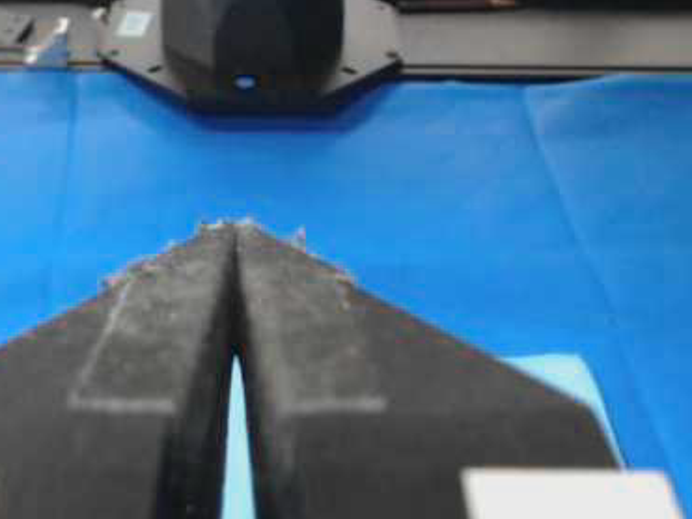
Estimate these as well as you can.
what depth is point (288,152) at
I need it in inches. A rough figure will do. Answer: Around 25 inches.
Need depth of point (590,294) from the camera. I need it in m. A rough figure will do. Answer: Roughly 0.57 metres.
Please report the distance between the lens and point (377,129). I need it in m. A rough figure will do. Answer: 0.66 metres from the camera.
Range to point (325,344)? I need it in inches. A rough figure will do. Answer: Its depth is about 4 inches.
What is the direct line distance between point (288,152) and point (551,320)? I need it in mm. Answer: Roughly 172 millimetres.
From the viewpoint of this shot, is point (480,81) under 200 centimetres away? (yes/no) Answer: Yes
